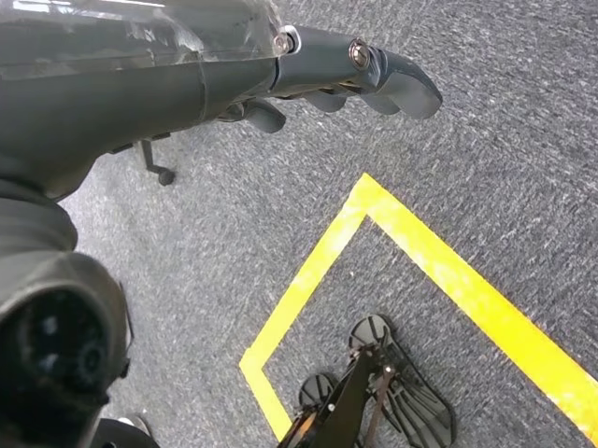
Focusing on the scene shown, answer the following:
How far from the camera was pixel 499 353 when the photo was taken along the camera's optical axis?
1.674 feet

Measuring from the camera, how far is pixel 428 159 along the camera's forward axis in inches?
23.68

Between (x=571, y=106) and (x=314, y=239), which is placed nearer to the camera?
(x=571, y=106)

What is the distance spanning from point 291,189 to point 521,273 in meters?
0.474

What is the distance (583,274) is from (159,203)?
1.157 meters

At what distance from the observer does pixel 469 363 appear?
0.538 m

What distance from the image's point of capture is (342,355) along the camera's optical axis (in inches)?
27.74

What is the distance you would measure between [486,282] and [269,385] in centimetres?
51.5

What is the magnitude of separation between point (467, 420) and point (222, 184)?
2.472ft

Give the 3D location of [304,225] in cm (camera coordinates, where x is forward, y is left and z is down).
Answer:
(80.1, -1.1, 0.3)

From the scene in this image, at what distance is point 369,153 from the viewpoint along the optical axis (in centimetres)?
68.8

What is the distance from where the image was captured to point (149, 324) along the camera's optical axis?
1.292m

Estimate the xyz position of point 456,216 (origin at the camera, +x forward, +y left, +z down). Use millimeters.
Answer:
(564, -226, -11)

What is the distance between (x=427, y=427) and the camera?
1.838ft

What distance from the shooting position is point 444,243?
0.575 meters

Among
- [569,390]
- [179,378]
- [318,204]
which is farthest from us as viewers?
[179,378]

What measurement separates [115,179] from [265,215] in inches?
37.42

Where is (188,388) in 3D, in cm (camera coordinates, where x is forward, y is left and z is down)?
(108.8, 29.2, 43.7)

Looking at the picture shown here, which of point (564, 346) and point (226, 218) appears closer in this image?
point (564, 346)

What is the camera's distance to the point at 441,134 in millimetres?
588

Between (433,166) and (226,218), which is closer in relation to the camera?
(433,166)

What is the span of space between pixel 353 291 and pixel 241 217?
38.1 centimetres

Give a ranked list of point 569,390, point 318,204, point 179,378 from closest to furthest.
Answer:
point 569,390, point 318,204, point 179,378
